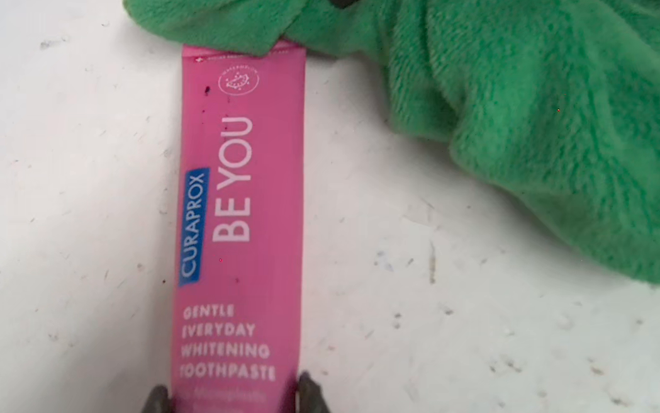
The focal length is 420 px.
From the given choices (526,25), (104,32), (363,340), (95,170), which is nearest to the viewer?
(526,25)

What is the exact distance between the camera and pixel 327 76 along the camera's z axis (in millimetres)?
153

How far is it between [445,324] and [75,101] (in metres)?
0.157

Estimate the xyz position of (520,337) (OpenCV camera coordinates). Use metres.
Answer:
(0.045, 0.030, 0.124)

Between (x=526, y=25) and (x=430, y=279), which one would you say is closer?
(x=526, y=25)

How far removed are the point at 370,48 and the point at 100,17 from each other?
5.07 inches

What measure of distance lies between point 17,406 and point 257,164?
0.351 ft

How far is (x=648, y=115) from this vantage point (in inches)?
3.97

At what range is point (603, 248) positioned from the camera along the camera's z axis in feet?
0.356

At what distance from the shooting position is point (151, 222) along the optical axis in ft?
0.457

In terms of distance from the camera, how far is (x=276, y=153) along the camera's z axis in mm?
118

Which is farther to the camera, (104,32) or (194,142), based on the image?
(104,32)

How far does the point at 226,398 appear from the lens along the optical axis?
0.085 meters

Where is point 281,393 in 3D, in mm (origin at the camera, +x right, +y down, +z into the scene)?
(-11, 35, 90)

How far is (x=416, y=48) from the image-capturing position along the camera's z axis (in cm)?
11.8

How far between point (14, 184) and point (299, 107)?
12.0 cm

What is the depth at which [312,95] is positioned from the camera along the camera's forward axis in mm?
151

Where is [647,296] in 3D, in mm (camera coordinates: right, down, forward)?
(73, 19, 127)

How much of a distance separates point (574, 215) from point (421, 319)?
0.140 ft

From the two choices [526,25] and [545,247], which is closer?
[526,25]

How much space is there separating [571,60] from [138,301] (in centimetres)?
12.9

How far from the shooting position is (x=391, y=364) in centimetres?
12.3

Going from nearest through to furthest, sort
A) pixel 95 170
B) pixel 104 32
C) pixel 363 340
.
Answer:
pixel 363 340 → pixel 95 170 → pixel 104 32
